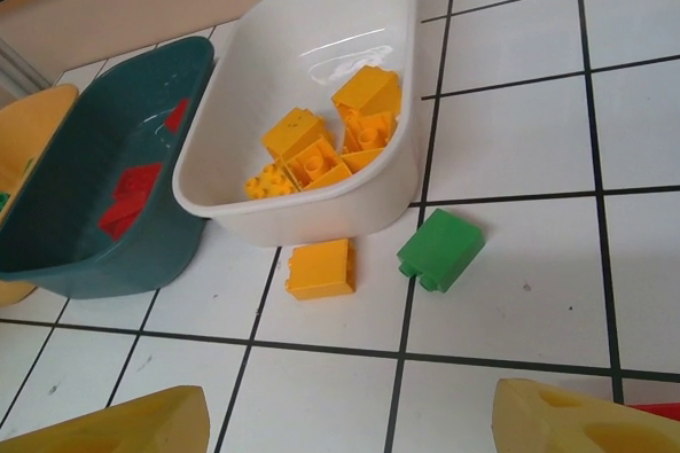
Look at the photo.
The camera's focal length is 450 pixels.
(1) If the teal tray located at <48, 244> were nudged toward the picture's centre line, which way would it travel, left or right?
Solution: right
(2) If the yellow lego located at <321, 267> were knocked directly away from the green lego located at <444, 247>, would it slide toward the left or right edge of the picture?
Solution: left
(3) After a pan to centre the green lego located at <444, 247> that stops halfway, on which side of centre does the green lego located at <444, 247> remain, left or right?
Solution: right
